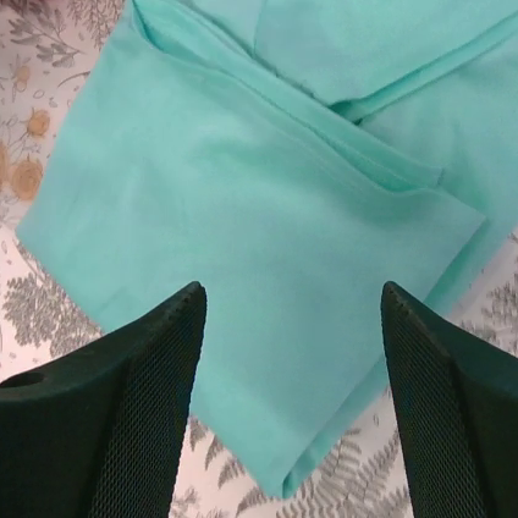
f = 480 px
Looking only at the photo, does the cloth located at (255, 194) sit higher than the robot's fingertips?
Yes.
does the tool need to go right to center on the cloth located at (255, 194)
No
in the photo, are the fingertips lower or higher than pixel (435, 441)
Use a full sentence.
In the photo, the fingertips appear higher than pixel (435, 441).
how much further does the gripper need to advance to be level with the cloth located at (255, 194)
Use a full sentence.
The approach depth from the fingertips to the cloth located at (255, 194) is about 3.5 inches.
